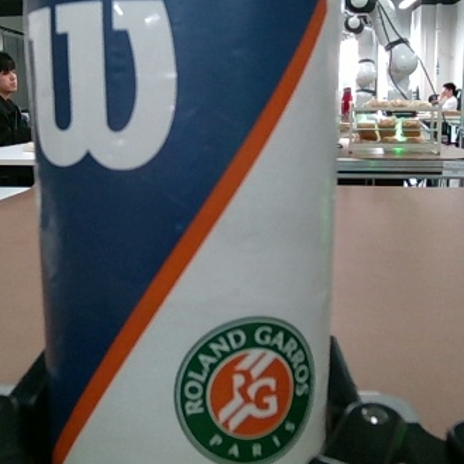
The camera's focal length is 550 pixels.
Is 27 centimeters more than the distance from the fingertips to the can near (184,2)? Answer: Yep.
